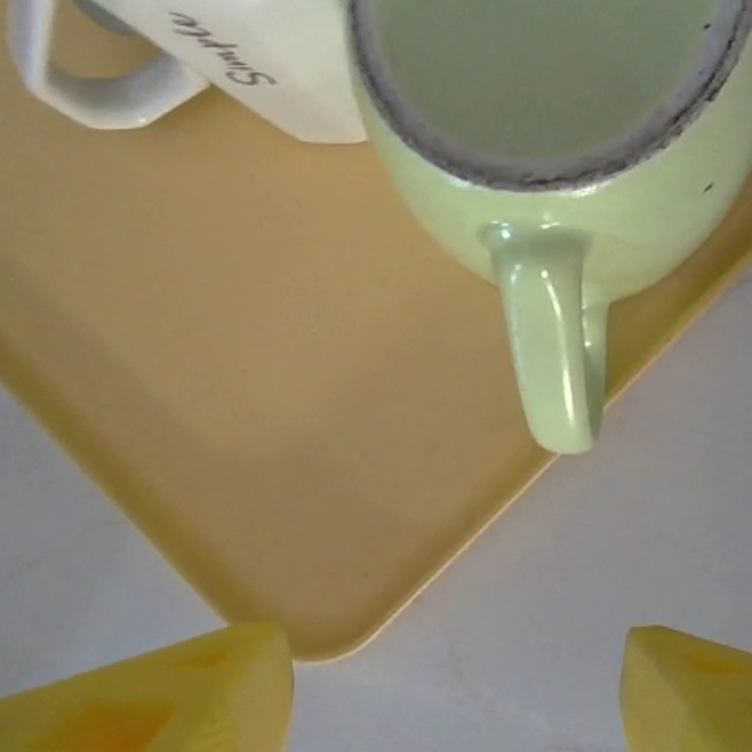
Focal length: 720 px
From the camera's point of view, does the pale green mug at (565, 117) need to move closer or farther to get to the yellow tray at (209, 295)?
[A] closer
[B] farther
[B] farther
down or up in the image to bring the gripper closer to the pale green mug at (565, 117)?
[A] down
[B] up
[B] up
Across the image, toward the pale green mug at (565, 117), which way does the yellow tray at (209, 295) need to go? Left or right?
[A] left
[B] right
[B] right
